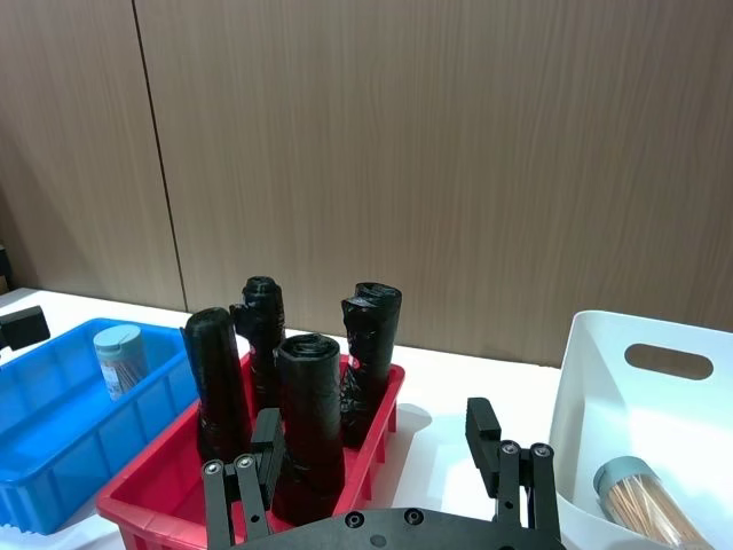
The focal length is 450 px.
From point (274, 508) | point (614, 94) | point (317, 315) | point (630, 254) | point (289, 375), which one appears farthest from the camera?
point (317, 315)

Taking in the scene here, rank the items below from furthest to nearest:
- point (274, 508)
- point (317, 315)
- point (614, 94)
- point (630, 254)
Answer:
point (317, 315) > point (630, 254) > point (614, 94) > point (274, 508)

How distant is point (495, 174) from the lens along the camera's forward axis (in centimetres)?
54.0

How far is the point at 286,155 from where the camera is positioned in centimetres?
61.4

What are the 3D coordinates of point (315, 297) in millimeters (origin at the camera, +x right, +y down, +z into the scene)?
(-74, 33, 681)

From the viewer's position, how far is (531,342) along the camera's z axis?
1.972 ft

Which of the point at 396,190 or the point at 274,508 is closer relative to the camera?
the point at 274,508

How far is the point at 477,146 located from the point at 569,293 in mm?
217

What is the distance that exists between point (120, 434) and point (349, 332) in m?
0.240

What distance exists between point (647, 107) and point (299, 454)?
48.4 cm

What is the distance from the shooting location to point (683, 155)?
1.554 feet

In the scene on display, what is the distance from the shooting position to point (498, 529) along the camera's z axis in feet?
0.346

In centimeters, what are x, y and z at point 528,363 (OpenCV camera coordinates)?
(22.3, 12.0, 61.2)

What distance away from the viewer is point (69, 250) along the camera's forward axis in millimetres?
803

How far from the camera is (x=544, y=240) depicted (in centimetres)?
54.9

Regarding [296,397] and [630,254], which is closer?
[296,397]

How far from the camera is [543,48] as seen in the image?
1.569 feet

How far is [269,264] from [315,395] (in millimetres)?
386

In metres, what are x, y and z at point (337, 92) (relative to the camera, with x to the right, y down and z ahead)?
(-0.034, -0.229, 0.563)

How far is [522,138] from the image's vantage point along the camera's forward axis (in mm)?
516

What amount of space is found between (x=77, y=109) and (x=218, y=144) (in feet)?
0.822

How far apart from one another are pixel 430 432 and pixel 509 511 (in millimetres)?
385

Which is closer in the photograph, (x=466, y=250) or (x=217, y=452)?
(x=217, y=452)
